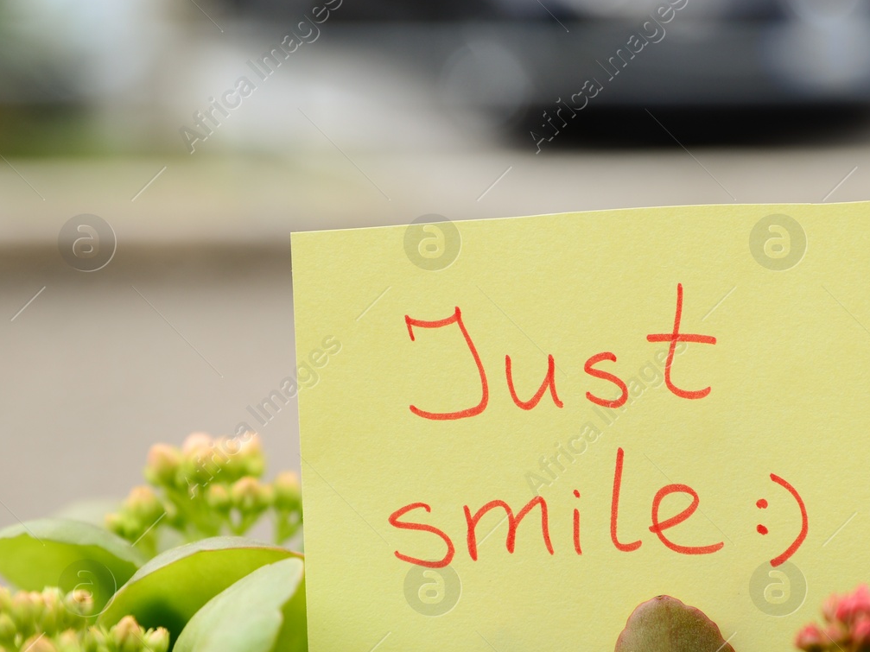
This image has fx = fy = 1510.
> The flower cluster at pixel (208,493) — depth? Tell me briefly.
Maybe 28.5 cm.
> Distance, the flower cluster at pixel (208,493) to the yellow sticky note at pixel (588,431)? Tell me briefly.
I'd say 7.8 cm.
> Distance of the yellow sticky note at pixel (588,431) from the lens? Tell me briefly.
The camera is 25.8 cm from the yellow sticky note at pixel (588,431).
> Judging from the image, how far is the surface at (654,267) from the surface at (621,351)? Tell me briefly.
~1.6 cm
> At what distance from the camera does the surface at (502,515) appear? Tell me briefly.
25.7 cm from the camera.
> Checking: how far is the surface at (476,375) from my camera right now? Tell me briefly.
Close to 26.0 cm.
